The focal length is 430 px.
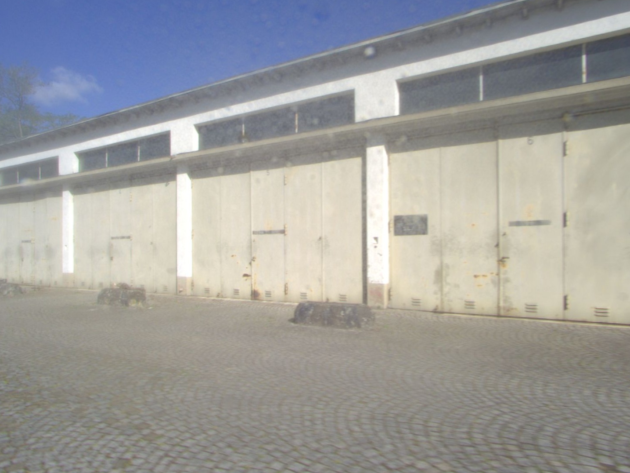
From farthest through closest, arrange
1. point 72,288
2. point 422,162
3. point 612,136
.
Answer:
point 72,288
point 422,162
point 612,136

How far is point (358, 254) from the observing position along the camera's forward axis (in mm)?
9916

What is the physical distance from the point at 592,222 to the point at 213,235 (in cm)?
884

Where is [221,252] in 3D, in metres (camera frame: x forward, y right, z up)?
(11.94, -2.63, -0.43)

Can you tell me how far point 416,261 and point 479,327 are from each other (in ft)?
6.16

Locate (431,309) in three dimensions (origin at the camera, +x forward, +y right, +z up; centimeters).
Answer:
(906, 241, -146)

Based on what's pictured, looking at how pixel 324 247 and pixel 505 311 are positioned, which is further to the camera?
pixel 324 247

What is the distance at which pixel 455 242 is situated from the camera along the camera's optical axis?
8.87 meters

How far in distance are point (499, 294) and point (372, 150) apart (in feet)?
12.8

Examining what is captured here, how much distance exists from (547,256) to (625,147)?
211 centimetres

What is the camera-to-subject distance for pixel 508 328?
781 cm

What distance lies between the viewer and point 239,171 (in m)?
11.7

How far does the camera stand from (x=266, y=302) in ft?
36.0

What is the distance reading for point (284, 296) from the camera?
35.6ft

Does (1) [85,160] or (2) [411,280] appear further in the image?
(1) [85,160]

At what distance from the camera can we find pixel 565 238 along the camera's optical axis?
26.2ft

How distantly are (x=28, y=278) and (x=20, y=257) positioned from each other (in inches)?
39.7

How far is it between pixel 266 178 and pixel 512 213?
5.82 m

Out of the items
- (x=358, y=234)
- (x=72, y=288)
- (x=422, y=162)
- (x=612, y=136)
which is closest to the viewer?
(x=612, y=136)

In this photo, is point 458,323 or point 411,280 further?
point 411,280

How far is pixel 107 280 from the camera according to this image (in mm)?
14397

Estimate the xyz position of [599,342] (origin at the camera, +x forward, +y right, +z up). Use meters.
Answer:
(6.76, 4.33, -1.55)

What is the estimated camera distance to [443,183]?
355 inches
